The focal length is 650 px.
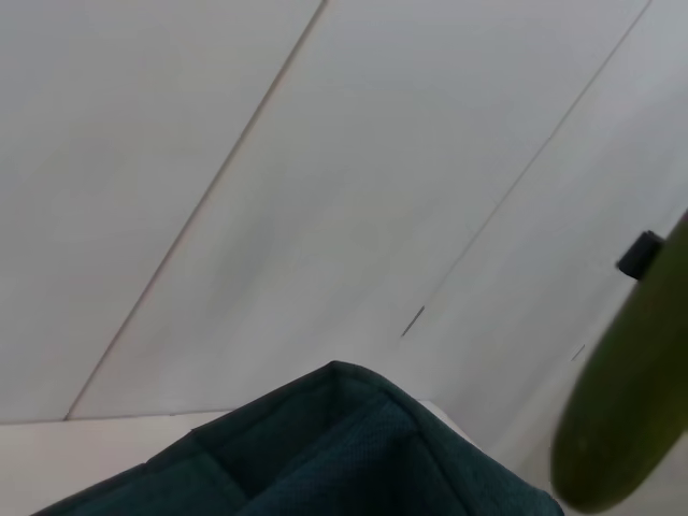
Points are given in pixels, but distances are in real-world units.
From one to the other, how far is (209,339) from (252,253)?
8.6 cm

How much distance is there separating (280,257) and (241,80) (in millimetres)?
165

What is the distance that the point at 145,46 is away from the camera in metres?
0.337

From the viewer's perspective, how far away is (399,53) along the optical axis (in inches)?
17.99

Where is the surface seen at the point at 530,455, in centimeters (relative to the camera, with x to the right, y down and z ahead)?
(50.0, 50.5, 171.3)

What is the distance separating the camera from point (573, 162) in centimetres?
75.6

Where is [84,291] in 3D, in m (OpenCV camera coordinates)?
(-0.158, 0.019, 0.411)

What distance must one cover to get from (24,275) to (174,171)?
0.103m

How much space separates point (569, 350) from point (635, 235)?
0.967 ft

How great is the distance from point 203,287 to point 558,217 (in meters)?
0.518

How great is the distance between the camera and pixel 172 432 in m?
0.542

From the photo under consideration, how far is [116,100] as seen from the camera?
0.345m

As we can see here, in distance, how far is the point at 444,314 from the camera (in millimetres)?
789

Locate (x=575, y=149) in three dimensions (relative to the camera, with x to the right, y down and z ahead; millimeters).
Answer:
(265, -124, 735)

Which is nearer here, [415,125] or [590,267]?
[415,125]

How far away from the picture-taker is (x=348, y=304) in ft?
2.067

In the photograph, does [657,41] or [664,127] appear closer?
[657,41]

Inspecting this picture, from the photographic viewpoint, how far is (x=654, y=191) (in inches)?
40.08

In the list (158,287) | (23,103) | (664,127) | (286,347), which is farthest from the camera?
(664,127)

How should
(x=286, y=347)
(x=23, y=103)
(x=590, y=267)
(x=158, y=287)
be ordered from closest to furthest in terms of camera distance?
(x=23, y=103)
(x=158, y=287)
(x=286, y=347)
(x=590, y=267)

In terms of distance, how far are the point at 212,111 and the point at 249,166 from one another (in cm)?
5.5

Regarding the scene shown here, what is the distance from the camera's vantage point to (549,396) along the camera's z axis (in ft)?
4.687
